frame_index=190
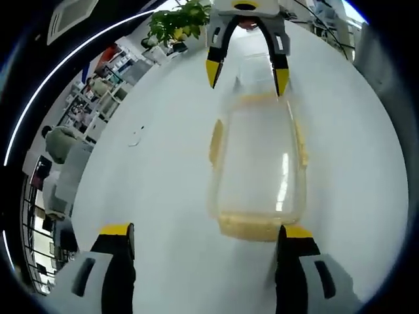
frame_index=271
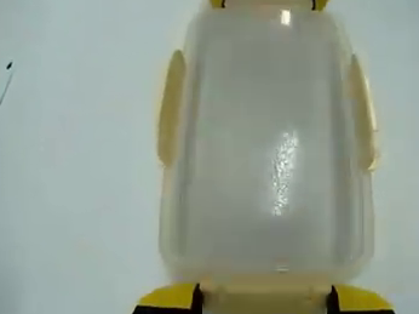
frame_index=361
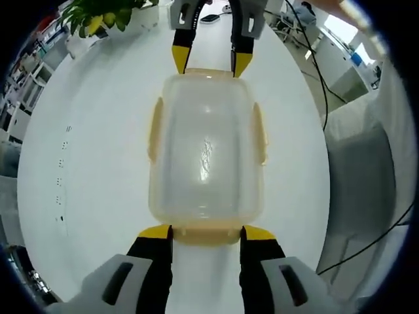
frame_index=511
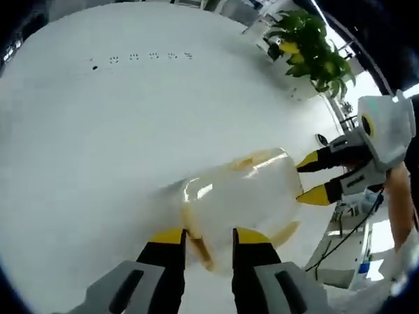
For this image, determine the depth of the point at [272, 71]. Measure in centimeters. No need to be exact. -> From where the picture was taken, the point at [272, 71] is about 47cm away.
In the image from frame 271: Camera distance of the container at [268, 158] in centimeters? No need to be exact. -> The camera is separated from the container at [268, 158] by 14cm.
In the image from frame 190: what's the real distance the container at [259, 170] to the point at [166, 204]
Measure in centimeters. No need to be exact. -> From the container at [259, 170] to the point at [166, 204] it is 14cm.
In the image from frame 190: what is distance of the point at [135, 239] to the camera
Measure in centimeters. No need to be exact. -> The distance from the camera to the point at [135, 239] is 19cm.
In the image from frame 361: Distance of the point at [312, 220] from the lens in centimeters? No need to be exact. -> The point at [312, 220] lies at roughly 19cm from the camera.
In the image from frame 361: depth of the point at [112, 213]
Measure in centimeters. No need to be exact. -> In camera coordinates, the point at [112, 213] has a depth of 18cm.
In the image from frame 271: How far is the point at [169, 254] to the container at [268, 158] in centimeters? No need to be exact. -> A straight line from the point at [169, 254] to the container at [268, 158] would be 8cm long.
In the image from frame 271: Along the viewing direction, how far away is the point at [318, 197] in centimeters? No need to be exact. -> In camera coordinates, the point at [318, 197] has a depth of 13cm.
